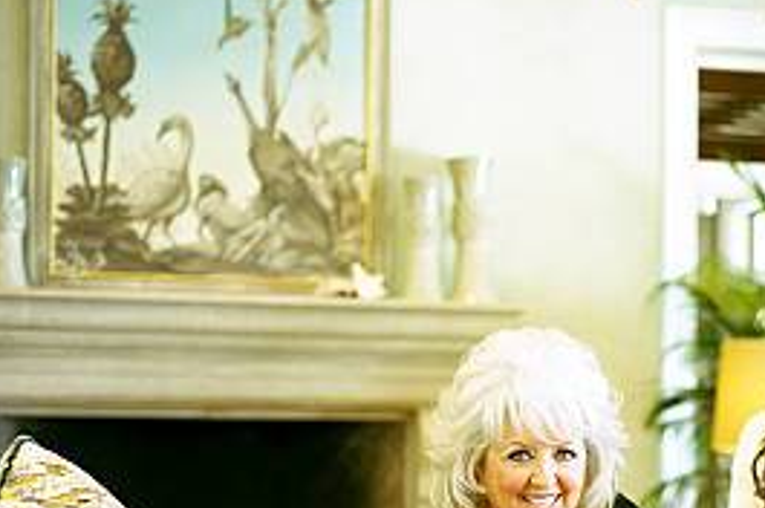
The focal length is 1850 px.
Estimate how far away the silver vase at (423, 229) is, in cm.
565.2
